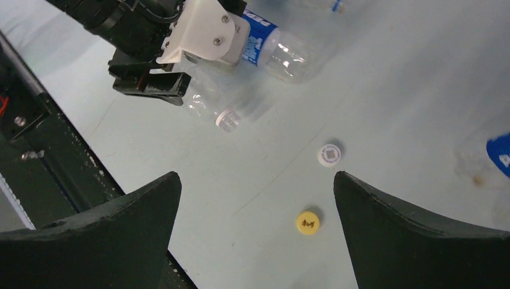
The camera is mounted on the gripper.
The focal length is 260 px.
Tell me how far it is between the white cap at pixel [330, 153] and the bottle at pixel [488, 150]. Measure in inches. 6.7 in
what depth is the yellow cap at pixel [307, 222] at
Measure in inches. 13.2 in
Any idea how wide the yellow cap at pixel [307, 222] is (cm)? 3.0 cm
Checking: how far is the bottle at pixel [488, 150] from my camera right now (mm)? 283 mm
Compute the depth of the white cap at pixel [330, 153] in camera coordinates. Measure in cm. 35.3 cm
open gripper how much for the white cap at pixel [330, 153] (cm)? 2.9 cm
